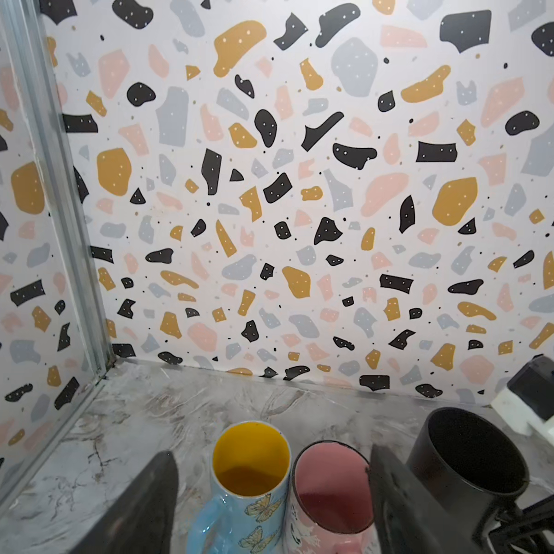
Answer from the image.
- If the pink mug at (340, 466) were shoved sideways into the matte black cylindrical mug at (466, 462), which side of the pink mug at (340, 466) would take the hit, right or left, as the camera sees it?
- Right
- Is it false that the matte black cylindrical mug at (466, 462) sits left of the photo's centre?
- Yes
